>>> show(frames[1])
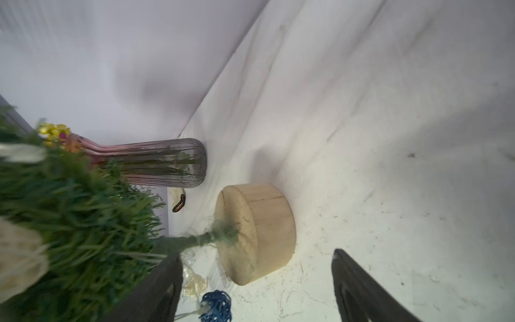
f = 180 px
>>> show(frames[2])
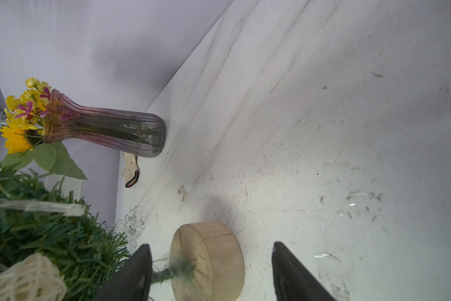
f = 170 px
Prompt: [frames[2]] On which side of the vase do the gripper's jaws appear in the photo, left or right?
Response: Right.

